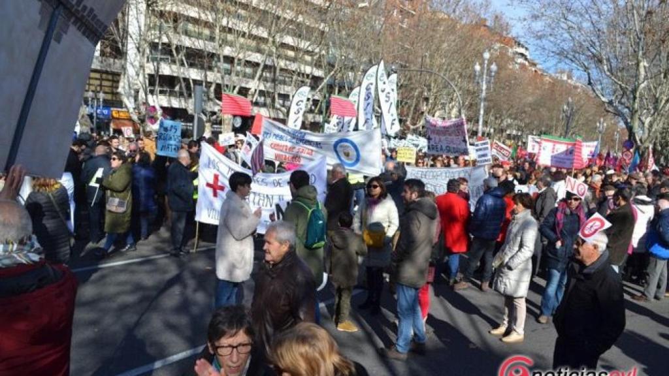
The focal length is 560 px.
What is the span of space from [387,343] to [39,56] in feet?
14.6

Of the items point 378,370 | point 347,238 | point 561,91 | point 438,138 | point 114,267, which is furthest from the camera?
point 561,91

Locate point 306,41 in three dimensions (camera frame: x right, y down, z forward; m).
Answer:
(-1.45, -7.67, 29.33)

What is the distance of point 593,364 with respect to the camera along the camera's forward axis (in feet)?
12.8

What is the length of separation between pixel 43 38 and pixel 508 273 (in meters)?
5.06

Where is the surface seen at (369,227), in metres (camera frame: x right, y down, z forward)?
(0.42, 0.47, 6.68)

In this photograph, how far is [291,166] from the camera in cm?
902

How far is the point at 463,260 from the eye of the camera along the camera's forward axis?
10039 mm

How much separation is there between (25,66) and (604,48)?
21421mm

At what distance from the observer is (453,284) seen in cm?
816

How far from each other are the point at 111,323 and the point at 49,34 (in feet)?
13.5

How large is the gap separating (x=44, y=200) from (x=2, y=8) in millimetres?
4228

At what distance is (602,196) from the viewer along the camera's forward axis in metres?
9.82

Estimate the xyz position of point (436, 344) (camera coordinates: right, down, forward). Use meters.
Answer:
(1.06, 1.63, 5.82)

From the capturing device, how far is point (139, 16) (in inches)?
993

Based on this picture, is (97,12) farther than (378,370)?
No

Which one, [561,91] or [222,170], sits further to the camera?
[561,91]

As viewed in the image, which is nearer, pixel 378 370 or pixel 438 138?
pixel 378 370

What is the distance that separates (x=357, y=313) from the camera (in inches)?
264

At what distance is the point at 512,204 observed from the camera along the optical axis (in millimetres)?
9000

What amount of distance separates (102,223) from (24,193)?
12.0 ft

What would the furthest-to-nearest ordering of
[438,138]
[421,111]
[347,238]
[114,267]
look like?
[421,111] > [438,138] > [114,267] > [347,238]

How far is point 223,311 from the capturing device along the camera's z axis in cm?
269
